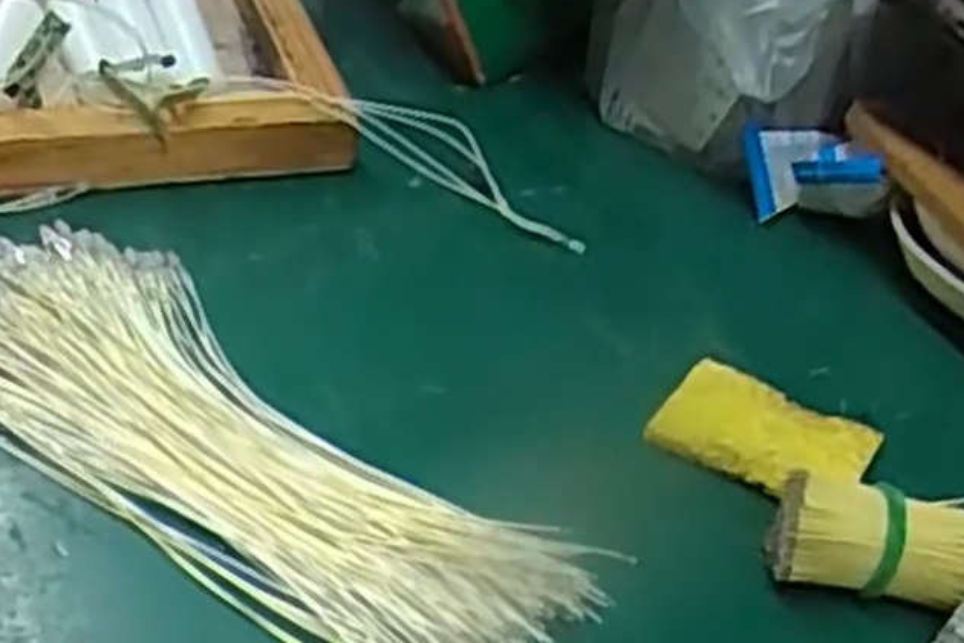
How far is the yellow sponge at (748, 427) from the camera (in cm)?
32.3
